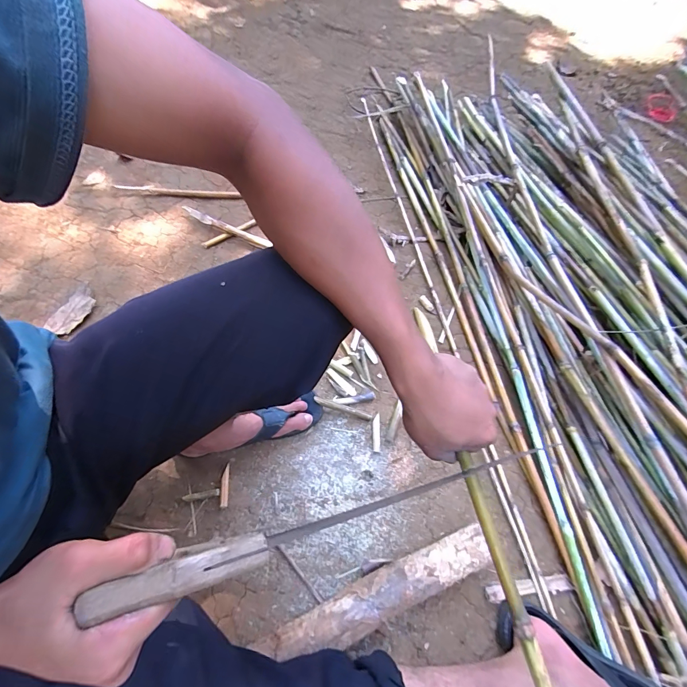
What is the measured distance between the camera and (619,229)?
80.4 centimetres

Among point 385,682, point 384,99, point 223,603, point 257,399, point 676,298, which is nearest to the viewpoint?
point 257,399

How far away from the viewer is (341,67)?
4.534 ft

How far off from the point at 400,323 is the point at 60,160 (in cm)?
23.5

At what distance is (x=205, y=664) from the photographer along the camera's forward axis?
0.348m

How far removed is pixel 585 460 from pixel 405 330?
621mm

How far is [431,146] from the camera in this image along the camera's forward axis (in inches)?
43.47

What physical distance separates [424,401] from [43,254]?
978 mm

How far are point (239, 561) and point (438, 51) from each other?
1.929 m

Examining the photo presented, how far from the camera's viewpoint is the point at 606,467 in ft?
2.239

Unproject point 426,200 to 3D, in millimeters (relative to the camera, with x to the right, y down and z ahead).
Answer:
(235, -417, 1050)

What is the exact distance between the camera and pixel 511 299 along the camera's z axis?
84.4cm

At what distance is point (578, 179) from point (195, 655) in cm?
116.3

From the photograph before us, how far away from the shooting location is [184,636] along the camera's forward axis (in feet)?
1.181

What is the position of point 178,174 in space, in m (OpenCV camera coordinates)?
(-0.494, -0.503, 1.033)

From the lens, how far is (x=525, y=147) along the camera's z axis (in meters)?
0.974

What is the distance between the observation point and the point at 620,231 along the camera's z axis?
2.639ft

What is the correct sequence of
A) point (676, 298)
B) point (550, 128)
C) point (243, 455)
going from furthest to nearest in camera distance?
point (550, 128)
point (676, 298)
point (243, 455)

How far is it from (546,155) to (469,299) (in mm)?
441

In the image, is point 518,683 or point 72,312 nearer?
point 518,683

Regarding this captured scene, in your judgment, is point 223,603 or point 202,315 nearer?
point 202,315

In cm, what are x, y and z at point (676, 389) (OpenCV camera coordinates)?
(60.9, 8.5, 69.0)

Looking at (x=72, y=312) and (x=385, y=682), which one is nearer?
(x=385, y=682)
